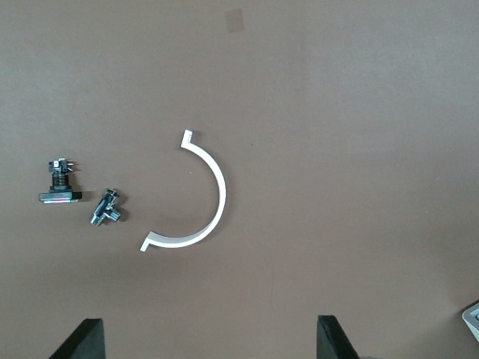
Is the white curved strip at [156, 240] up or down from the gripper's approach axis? To aim directly at the white curved strip at [156, 240], the end effector must shift, in its own frame, down.
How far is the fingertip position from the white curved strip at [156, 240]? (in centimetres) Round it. The white curved strip at [156, 240] is 40 cm away.
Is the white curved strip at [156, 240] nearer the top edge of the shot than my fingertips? Yes.
